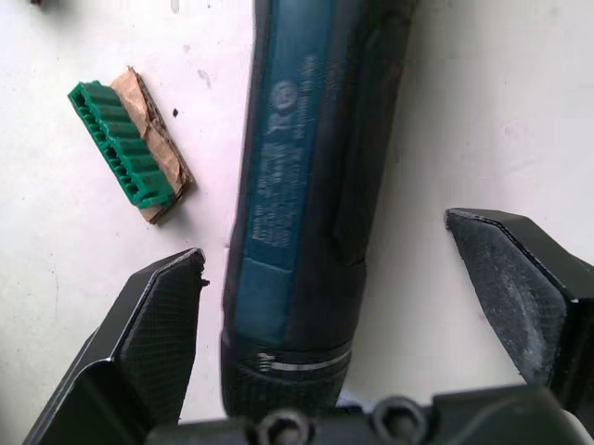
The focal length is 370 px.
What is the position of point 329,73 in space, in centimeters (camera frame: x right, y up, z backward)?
(0.6, 3.1, -7.5)

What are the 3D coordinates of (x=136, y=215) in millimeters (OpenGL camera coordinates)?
(-61, 2, -134)

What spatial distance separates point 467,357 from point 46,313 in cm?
17.3

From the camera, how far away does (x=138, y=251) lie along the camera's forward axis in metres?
0.137

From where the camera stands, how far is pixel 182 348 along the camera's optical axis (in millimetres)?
87

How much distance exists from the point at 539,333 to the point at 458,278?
1.41 inches

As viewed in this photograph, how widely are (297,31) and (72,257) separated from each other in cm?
13.3

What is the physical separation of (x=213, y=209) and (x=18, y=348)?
0.435ft

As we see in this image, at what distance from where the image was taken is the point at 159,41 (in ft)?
0.384

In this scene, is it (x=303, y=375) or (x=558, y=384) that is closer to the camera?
(x=558, y=384)

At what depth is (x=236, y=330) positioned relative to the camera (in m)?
0.085

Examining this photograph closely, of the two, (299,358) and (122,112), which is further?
(122,112)

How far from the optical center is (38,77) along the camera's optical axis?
13.7 cm

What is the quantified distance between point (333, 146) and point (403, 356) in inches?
2.74

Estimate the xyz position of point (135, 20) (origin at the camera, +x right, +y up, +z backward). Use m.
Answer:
(-0.054, 0.066, -0.118)

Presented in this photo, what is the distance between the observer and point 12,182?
0.153 metres

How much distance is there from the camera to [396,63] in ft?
0.256

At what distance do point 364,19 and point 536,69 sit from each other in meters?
0.050

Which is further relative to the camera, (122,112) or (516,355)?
(122,112)

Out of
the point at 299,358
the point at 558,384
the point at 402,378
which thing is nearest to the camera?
the point at 558,384

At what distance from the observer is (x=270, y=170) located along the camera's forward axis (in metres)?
0.081

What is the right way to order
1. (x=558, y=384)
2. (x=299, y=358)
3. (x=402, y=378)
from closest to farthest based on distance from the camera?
(x=558, y=384), (x=299, y=358), (x=402, y=378)

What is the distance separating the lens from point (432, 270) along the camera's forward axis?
0.339ft
